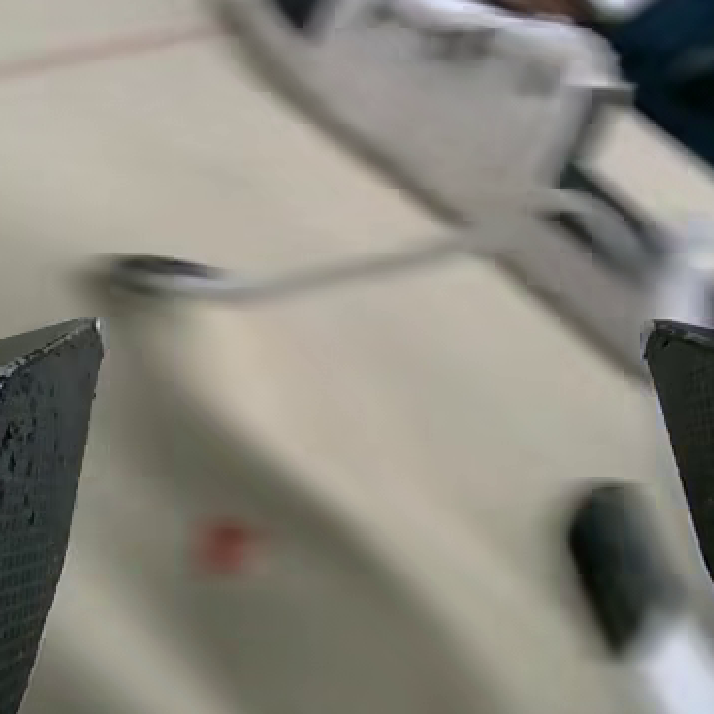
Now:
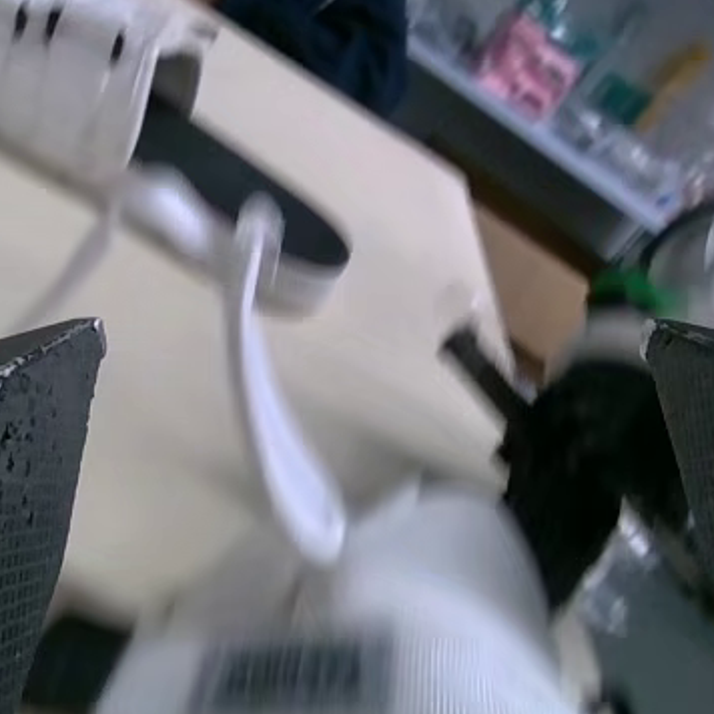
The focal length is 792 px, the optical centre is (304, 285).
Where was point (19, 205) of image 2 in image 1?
[402, 236]
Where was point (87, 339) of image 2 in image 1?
on the gripper
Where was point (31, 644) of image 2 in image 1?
on the gripper
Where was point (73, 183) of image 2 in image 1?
[456, 221]
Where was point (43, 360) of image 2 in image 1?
on the gripper
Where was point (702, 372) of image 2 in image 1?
on the gripper
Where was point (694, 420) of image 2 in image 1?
on the gripper
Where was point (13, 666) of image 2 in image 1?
on the gripper
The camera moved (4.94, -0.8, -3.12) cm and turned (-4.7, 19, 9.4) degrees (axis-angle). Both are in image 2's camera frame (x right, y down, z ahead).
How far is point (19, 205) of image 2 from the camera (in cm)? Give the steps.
In image 1: (402, 236)
Lens distortion: small
Without the rotation = (402, 236) rotated by (4.7, -19, -9.4) degrees = (122, 175)
Disparity in x = 122 − 19 = 103 px
Pixels from centre = 122 − 304 = -182 px
Depth = (focal length × move right − pixels from centre × move ahead) ÷ disparity = (792 × 4.94 − (-182) × (-3.12)) ÷ 103 = (3912.48 − 567.84) ÷ 103 = 3344.64 ÷ 103 = 32.5 cm
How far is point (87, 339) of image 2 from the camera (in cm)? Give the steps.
In image 1: it moves with the camera, so can't triangulate
Estimated depth ≈ 9.8 cm
